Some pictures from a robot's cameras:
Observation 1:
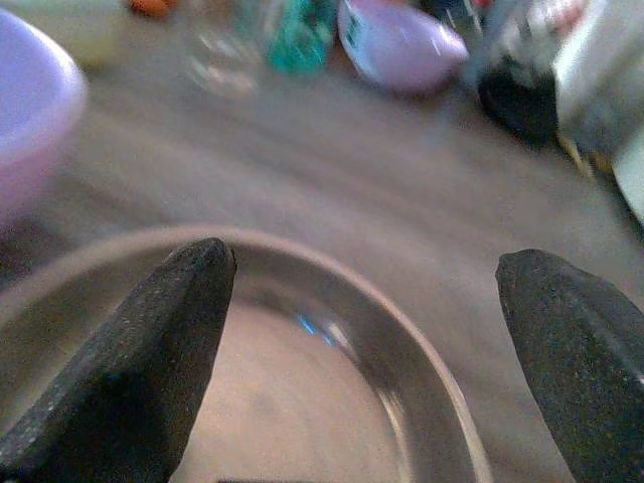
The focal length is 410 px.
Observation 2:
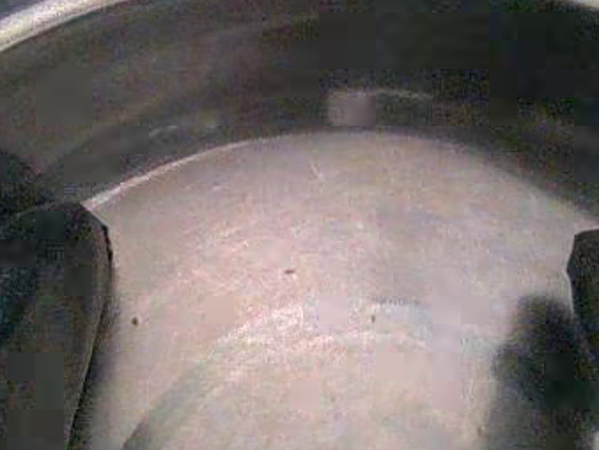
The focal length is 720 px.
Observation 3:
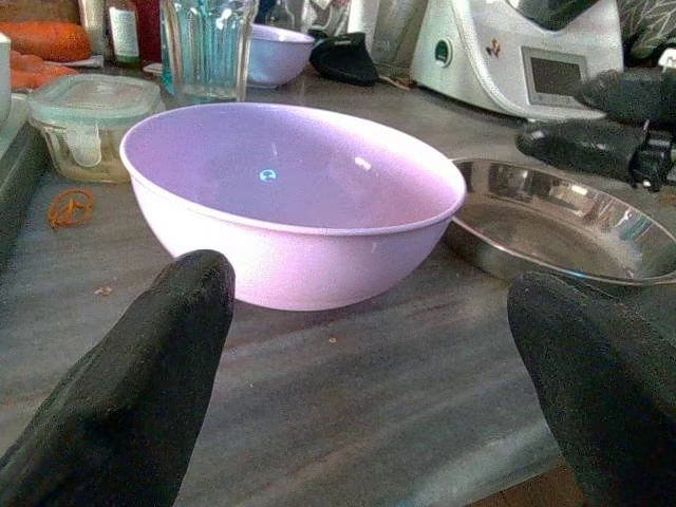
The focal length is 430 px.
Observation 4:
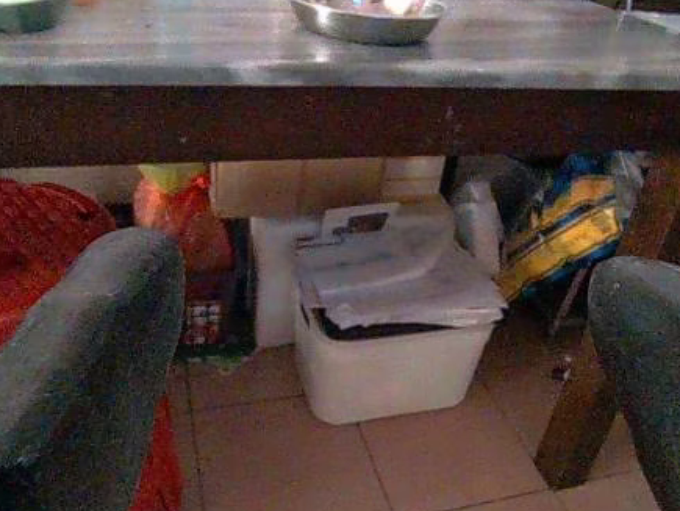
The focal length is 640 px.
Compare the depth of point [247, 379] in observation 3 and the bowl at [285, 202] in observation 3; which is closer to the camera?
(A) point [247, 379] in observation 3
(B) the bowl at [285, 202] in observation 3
A
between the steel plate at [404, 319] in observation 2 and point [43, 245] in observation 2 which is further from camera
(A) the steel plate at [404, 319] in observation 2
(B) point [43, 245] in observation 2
A
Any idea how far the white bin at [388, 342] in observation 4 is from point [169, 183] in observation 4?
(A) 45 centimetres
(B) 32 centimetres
A
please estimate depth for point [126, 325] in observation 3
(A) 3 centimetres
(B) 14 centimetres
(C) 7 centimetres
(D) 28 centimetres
C
